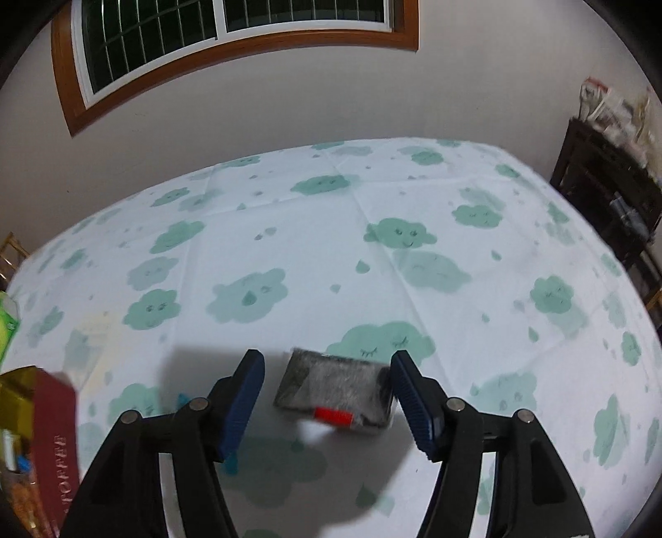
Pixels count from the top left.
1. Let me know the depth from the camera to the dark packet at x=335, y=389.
Its depth is about 0.116 m.
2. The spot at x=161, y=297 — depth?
About 0.192 m from the camera.
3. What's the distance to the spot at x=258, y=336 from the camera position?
That's 0.166 m.
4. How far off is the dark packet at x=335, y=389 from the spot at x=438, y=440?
About 0.062 m.
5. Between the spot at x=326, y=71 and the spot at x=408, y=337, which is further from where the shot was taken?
The more distant is the spot at x=326, y=71.
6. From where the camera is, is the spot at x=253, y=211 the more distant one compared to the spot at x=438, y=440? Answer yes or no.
yes
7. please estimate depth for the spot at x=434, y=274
Maybe 0.190 m.
